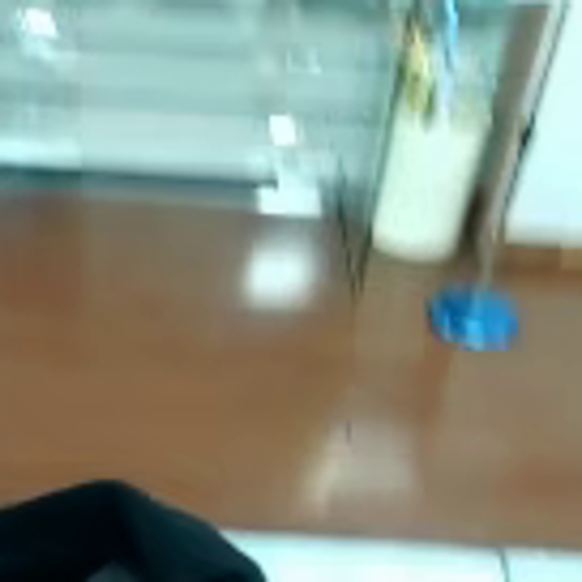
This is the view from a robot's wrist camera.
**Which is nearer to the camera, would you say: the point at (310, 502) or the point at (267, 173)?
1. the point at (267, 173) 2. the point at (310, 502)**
2

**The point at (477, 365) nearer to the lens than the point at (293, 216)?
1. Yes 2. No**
1

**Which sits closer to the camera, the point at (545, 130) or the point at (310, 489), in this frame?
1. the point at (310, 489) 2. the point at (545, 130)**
1

